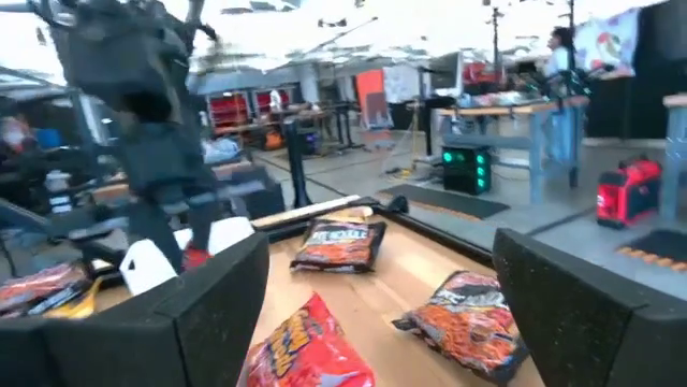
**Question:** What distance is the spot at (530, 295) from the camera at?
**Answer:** 9 centimeters

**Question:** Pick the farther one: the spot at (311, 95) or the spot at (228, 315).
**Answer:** the spot at (311, 95)

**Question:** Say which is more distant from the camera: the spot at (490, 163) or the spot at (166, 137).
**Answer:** the spot at (490, 163)

